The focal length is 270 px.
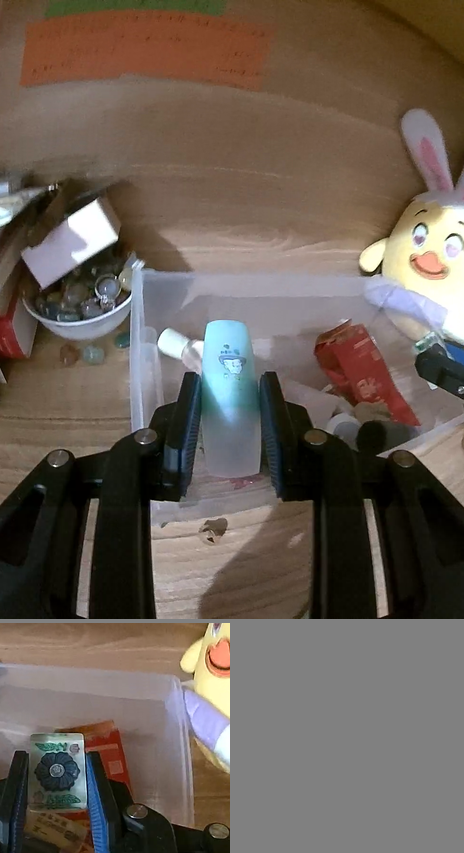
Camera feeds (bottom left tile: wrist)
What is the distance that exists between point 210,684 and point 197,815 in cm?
10.5

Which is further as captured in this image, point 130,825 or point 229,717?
point 229,717

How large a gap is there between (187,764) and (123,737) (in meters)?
0.113

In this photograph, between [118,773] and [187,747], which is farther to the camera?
[118,773]

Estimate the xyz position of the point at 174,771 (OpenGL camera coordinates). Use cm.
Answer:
(4.0, -2.3, -18.0)

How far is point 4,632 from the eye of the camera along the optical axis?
284mm

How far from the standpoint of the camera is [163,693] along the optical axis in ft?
0.739

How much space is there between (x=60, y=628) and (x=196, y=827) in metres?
0.246

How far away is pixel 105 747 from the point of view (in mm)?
217

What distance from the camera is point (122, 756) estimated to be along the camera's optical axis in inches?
8.55

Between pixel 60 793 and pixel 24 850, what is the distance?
0.060m

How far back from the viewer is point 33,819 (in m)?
0.172

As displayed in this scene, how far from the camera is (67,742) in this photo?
12.2cm

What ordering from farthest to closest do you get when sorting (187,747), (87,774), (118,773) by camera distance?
(118,773) → (187,747) → (87,774)

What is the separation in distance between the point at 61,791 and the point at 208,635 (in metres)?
0.181

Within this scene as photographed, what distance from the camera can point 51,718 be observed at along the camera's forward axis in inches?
10.07

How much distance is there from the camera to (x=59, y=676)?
8.54 inches

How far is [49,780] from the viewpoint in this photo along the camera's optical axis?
114 millimetres

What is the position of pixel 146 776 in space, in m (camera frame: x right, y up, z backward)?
(0.029, -0.034, -0.238)

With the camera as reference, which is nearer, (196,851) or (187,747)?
(196,851)

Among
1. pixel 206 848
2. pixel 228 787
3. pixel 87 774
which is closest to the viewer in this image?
pixel 206 848

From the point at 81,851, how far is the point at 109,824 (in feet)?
0.352

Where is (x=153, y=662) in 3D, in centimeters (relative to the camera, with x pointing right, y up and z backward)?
(4.7, 8.7, -31.0)
